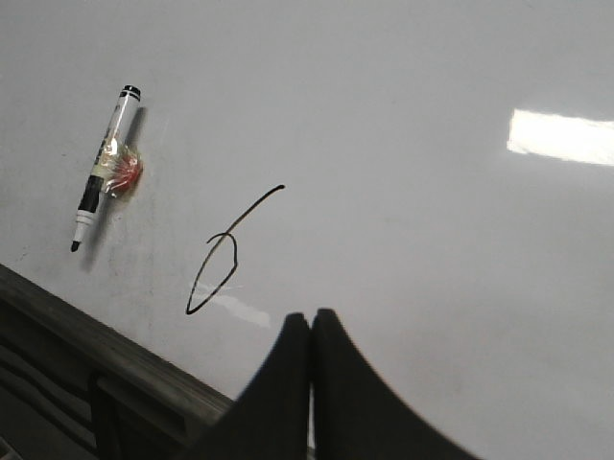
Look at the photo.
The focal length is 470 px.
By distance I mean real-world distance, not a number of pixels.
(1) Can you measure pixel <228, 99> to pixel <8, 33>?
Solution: 15.0 inches
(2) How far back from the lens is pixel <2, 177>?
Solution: 18.5 inches
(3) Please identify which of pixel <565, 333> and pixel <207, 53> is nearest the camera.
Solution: pixel <565, 333>
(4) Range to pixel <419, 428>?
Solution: 2.7 inches
